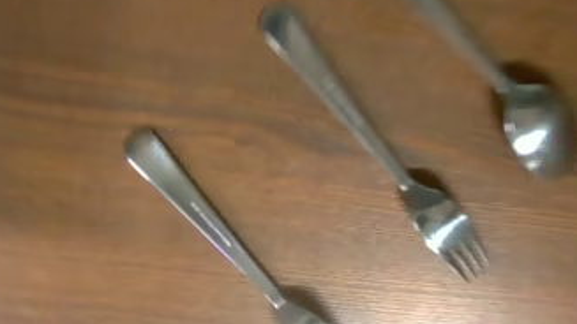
Operator: Depth of point column 101, row 103 from the viewer? A rough figure will do.
Robot: 30cm
Operator: Depth of point column 0, row 192 from the viewer? A rough figure will do.
Robot: 31cm
Operator: Depth of point column 330, row 125 from the viewer? A rough figure will do.
Robot: 31cm
Operator: Depth of point column 85, row 242 from the viewer? A rough figure will do.
Robot: 31cm
Operator: Depth of point column 41, row 16 from the viewer? A rough figure will do.
Robot: 30cm
